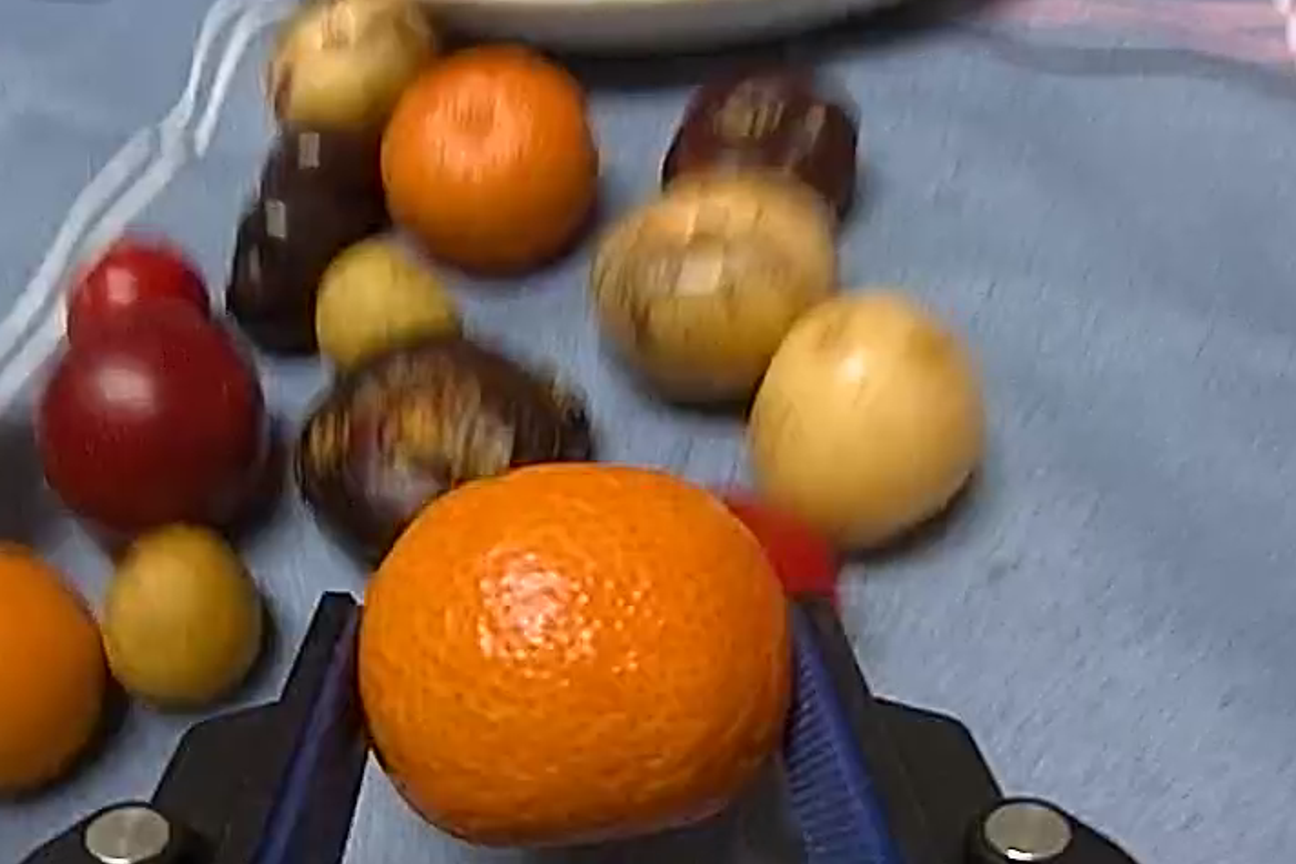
the orange fruit @ 572,657 width (real): 4.2 centimetres
lens-to-orange fruit @ 572,657 distance: 9.8 centimetres
measured depth of the red tomato @ 137,271: 20.6 centimetres
